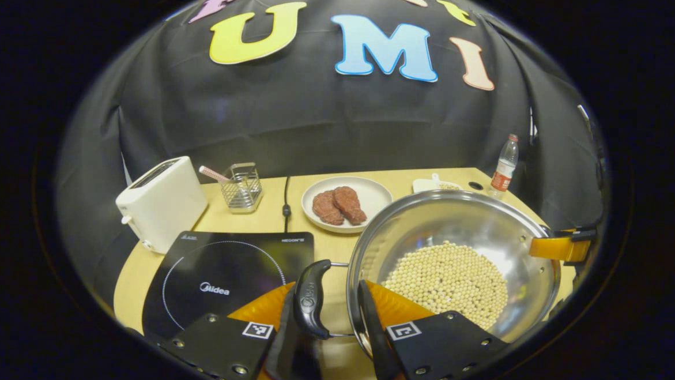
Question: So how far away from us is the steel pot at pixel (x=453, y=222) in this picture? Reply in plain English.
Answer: From where the picture was taken, the steel pot at pixel (x=453, y=222) is about 22.6 centimeters away.

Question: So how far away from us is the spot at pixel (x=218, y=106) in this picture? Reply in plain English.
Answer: From where the picture was taken, the spot at pixel (x=218, y=106) is about 44.7 centimeters away.

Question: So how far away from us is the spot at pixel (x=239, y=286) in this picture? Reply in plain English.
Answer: From where the picture was taken, the spot at pixel (x=239, y=286) is about 18.3 centimeters away.

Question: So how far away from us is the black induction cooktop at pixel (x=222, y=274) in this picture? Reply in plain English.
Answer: From where the picture was taken, the black induction cooktop at pixel (x=222, y=274) is about 19.6 centimeters away.

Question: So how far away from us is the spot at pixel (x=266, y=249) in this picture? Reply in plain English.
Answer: From where the picture was taken, the spot at pixel (x=266, y=249) is about 24.5 centimeters away.

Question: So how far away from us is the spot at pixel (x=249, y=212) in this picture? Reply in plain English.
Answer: From where the picture was taken, the spot at pixel (x=249, y=212) is about 43.3 centimeters away.

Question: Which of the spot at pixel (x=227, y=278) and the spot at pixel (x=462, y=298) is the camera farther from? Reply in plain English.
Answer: Comparing the spot at pixel (x=227, y=278) with the spot at pixel (x=462, y=298), the object at greater depth is the spot at pixel (x=227, y=278).

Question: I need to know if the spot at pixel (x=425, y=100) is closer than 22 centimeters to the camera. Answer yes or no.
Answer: No.

